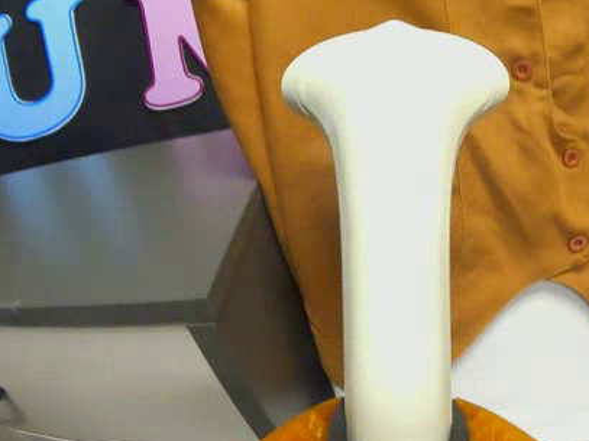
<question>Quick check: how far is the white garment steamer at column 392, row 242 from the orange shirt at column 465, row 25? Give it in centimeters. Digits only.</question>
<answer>24.5</answer>
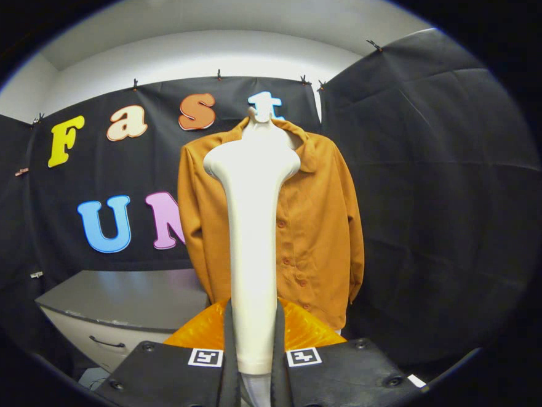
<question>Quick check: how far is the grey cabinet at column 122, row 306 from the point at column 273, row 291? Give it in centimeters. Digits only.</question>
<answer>42.8</answer>
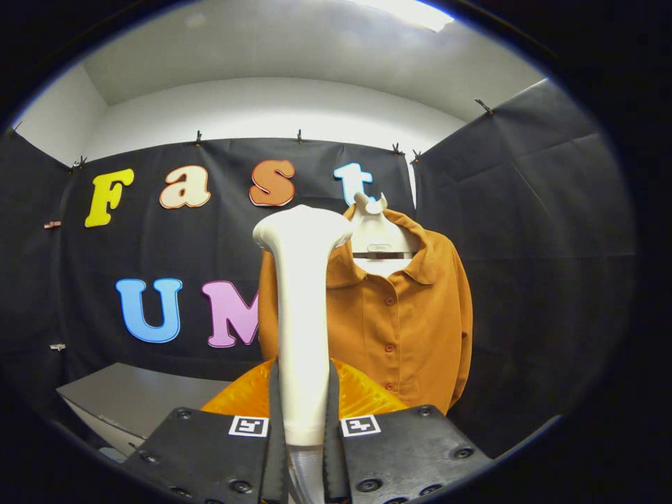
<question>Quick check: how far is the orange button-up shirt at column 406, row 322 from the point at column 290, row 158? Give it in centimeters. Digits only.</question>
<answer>94.8</answer>
